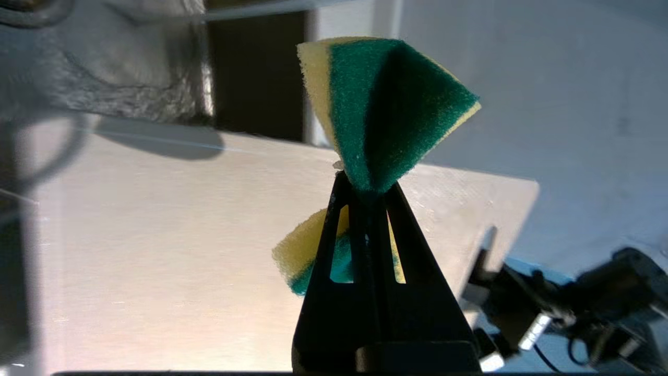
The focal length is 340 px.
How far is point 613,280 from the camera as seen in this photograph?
0.34 meters

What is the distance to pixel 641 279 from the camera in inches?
12.86

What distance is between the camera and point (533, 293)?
33.3cm
